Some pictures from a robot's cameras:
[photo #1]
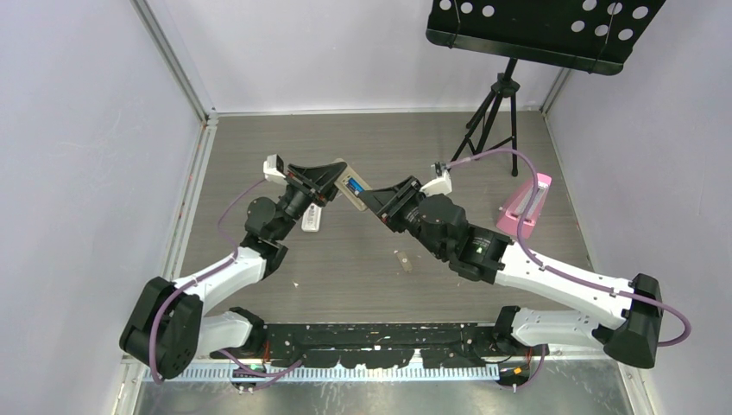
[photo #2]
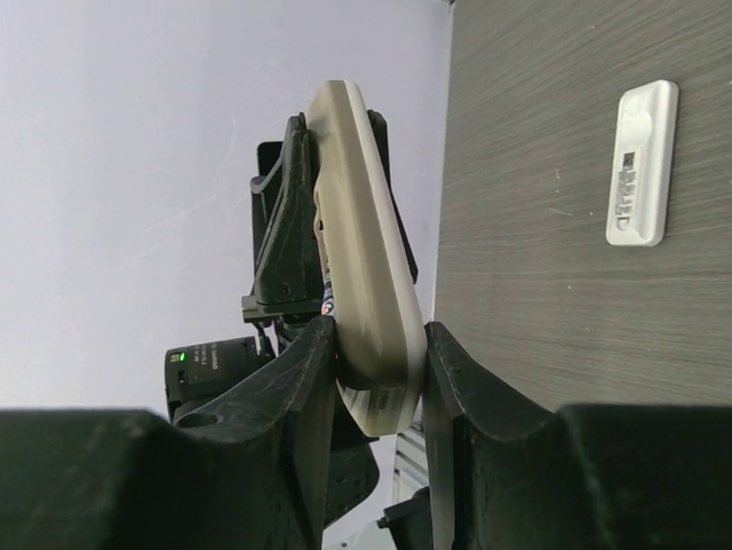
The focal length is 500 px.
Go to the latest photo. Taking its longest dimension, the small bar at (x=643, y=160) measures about thirteen centimetres.
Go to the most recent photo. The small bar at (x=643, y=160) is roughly four centimetres across.
